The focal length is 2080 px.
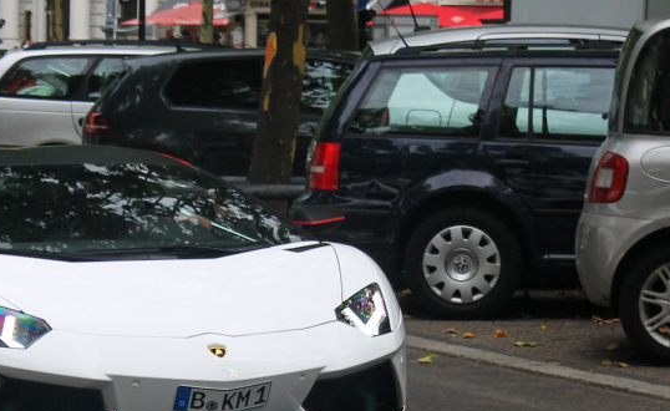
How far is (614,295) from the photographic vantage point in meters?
11.0

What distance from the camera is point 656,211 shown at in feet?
35.0

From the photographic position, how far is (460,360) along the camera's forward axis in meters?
11.2

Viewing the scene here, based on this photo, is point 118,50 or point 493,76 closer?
point 493,76

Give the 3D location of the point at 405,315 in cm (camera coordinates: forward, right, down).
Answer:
(1315, 44, 69)

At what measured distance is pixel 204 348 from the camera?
23.4 feet

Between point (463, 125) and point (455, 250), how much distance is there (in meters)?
0.77

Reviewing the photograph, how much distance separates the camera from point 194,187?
845cm

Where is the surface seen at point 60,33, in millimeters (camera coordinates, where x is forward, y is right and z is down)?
(52948, -6994, -4408)

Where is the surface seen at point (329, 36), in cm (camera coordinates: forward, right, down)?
(2354, -7, -189)

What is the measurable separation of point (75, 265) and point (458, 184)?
539 cm

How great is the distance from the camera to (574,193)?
41.4ft

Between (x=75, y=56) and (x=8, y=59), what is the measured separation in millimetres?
658

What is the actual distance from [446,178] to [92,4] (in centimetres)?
6370

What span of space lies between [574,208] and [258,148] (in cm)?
434

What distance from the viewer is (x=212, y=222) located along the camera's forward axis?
817 cm

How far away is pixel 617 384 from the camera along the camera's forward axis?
1035 cm

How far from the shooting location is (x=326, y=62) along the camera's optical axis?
17683 mm

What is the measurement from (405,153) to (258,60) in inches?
196
